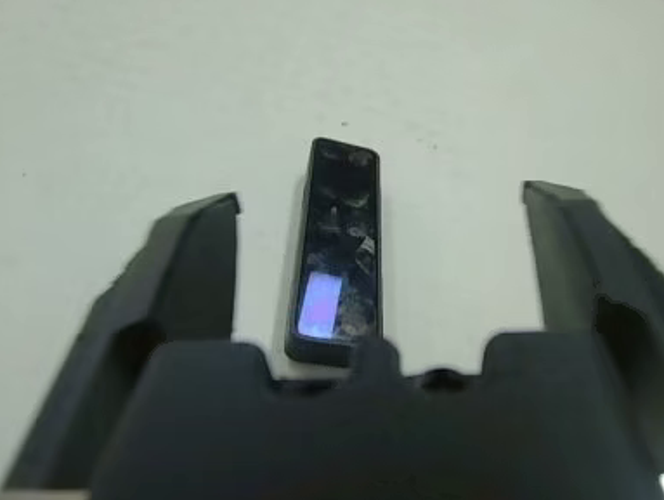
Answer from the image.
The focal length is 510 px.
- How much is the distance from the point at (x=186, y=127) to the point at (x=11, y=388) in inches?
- 4.4 inches
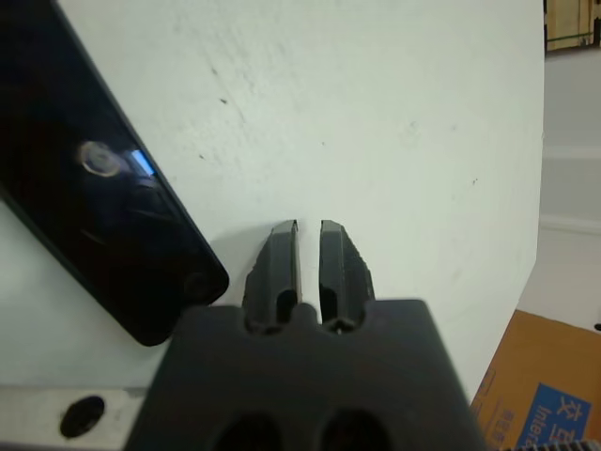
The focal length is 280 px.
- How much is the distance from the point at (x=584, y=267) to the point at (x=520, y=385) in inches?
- 40.8 inches
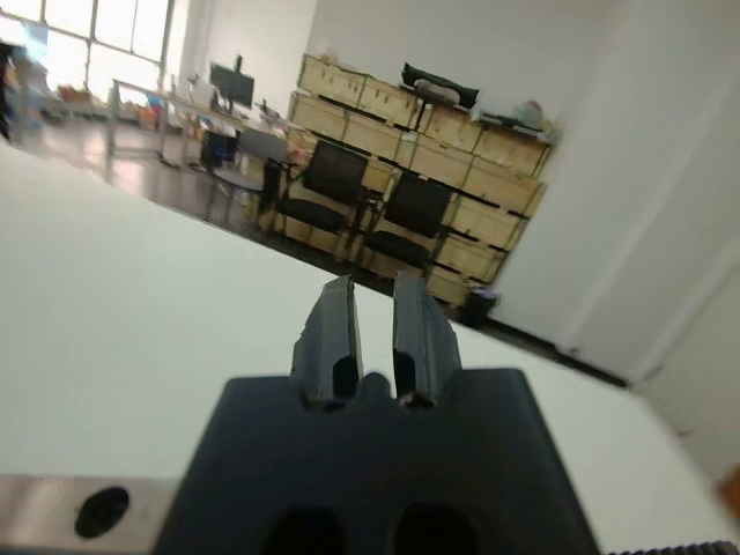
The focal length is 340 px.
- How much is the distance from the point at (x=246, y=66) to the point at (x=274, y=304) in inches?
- 161.0 inches
